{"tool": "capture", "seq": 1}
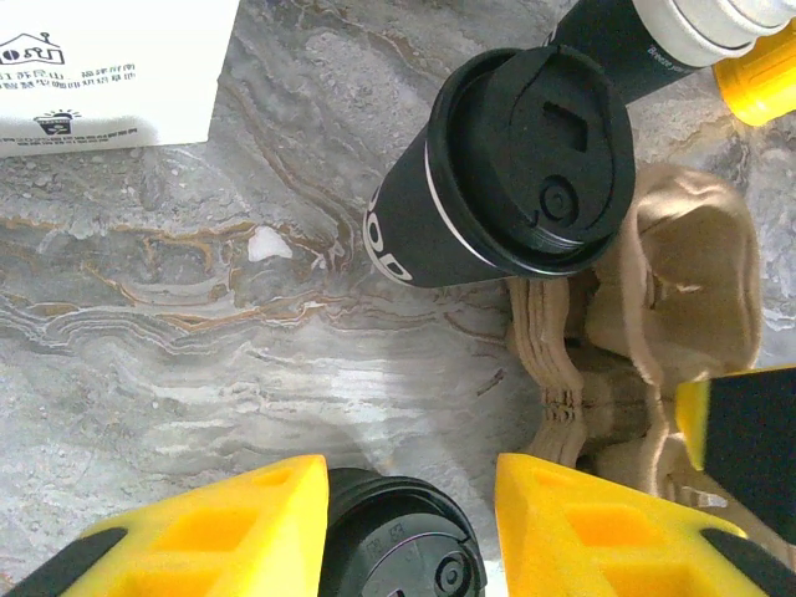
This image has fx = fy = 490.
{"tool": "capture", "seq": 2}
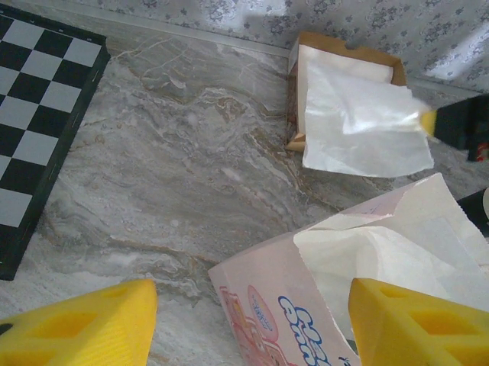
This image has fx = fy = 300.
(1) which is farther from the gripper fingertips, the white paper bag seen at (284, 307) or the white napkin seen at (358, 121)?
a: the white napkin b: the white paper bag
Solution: a
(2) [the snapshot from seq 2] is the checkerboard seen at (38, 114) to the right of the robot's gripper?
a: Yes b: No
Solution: b
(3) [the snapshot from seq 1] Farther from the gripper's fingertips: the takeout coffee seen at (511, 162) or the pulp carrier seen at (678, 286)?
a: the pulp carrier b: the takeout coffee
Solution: a
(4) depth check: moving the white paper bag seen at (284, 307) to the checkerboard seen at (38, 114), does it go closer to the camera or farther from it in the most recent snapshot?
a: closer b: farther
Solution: b
